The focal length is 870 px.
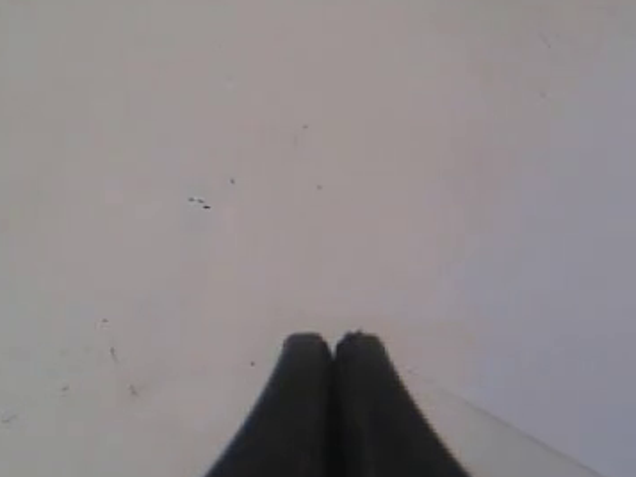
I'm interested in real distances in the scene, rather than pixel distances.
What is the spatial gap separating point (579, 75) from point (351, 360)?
12.22 inches

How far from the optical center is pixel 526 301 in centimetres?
29.8

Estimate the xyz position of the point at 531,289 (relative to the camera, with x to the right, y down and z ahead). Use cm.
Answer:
(7.3, 1.7, 30.2)

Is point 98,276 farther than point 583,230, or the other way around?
point 583,230

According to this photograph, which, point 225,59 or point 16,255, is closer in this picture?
point 16,255

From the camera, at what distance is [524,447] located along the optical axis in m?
0.261

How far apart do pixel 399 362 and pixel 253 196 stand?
8.8cm

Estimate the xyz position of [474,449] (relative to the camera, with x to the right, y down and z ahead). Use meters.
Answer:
(0.045, 0.061, 0.260)

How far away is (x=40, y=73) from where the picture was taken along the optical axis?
374 mm

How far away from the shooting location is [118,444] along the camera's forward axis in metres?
0.257

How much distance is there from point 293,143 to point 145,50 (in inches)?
3.58

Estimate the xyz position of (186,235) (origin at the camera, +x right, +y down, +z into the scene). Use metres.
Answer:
(-0.047, -0.001, 0.313)

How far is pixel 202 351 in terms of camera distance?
0.917 feet

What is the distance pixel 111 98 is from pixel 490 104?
0.161 meters

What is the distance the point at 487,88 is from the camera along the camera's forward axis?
0.377m

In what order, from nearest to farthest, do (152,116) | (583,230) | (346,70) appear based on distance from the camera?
(583,230) → (152,116) → (346,70)

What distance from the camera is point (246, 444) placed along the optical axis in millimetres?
88

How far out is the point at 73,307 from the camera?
29.0 centimetres

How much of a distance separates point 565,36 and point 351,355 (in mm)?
334

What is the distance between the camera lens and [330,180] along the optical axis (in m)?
0.335

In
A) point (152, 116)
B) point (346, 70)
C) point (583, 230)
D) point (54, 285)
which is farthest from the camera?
point (346, 70)

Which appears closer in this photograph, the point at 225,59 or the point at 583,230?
the point at 583,230

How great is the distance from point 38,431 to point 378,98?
0.192 meters
